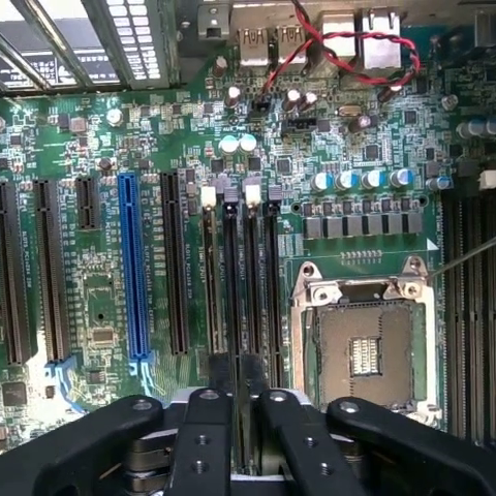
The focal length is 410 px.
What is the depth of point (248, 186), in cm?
19.1
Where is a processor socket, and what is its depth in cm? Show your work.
Pixel: (364, 346)
Endpoints: (290, 344), (437, 338)
Apparent size = √((437 − 290)² + (344 − 338)²) = 147 px
Real size ≈ 7.9 cm
Distance = focal length × real size / apparent size = 410 × 7.9 / 147 = 22.0 cm
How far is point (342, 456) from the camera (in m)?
0.080
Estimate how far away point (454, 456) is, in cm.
7.9
